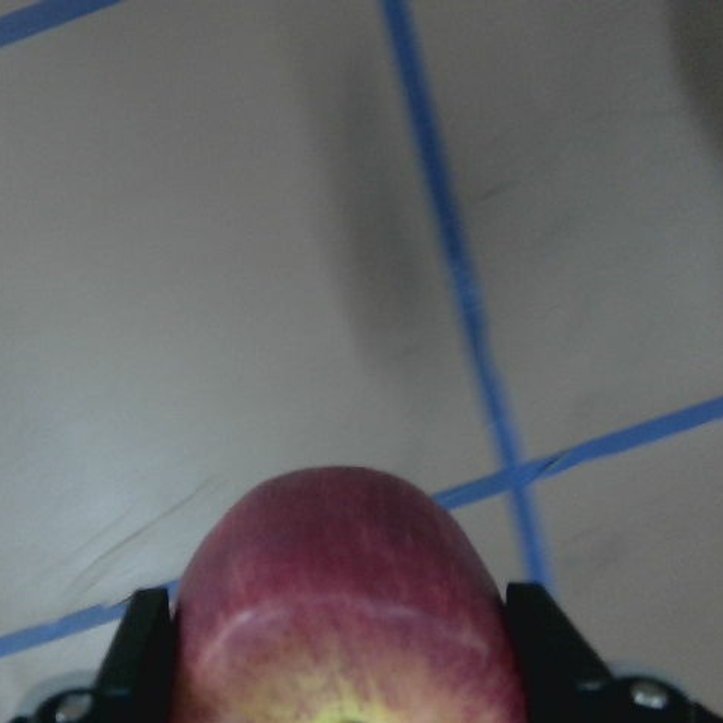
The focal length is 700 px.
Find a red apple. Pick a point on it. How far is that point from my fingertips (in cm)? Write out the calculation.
Where the fingertips would meet: pixel (334, 613), depth ≈ 16.0 cm
Red apple: pixel (338, 601), depth ≈ 12.5 cm
Forward = object depth - fingertip depth = 12.5 - 16.0 = -3.5 cm
Right of the fingertips ≈ -0.2 cm
Down from the fingertips ≈ -1.5 cm
Straight-line distance = √(forward² + right² + down²) = √((-3.5)² + (-0.2)² + (-1.5)²) = 3.8 cm
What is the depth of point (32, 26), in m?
0.264
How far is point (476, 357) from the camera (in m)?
0.295
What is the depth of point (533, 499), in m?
0.310
